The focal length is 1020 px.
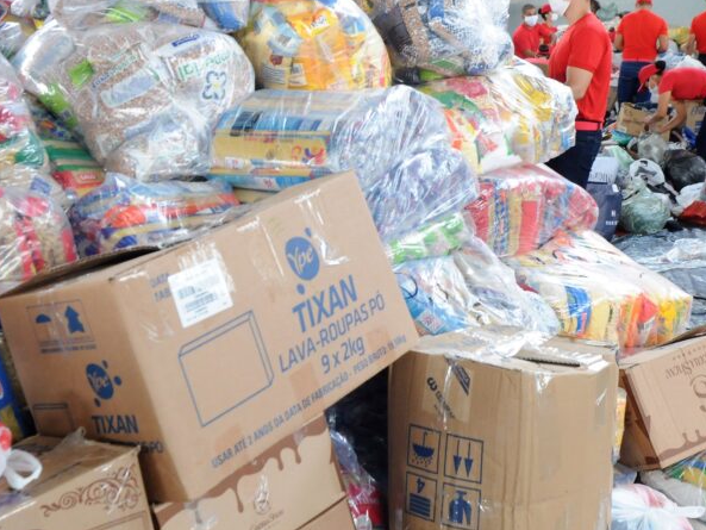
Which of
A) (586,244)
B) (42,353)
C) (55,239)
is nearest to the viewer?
(42,353)

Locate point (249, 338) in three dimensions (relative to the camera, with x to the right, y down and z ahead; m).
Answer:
(-0.13, 0.10, 1.34)

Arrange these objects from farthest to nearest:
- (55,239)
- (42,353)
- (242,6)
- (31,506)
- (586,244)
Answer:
(586,244) > (242,6) > (55,239) > (42,353) > (31,506)

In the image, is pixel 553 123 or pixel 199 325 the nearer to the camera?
pixel 199 325

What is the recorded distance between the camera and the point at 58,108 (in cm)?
189

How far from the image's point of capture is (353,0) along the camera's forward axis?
7.51 feet

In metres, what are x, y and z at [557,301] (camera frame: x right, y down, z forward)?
(0.44, 0.08, 2.22)

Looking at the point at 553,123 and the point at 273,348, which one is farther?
the point at 553,123

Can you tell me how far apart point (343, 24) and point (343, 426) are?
2.64 feet

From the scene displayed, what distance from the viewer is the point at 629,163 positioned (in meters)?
6.31

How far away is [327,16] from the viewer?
6.67ft

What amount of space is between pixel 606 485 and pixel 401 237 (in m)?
0.60

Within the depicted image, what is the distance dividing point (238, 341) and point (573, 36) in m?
2.87

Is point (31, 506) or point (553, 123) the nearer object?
point (31, 506)

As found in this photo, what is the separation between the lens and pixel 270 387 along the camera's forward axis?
53.5 inches

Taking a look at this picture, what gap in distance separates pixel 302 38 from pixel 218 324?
35.0 inches

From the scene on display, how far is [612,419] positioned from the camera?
159 cm

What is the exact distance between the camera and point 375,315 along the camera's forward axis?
60.3 inches

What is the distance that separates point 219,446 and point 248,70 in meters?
0.94

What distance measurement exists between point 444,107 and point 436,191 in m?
0.40

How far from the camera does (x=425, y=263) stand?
1.98m

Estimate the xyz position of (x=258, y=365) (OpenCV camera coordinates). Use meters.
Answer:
(-0.12, 0.13, 1.34)

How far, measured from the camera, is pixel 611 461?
5.24ft
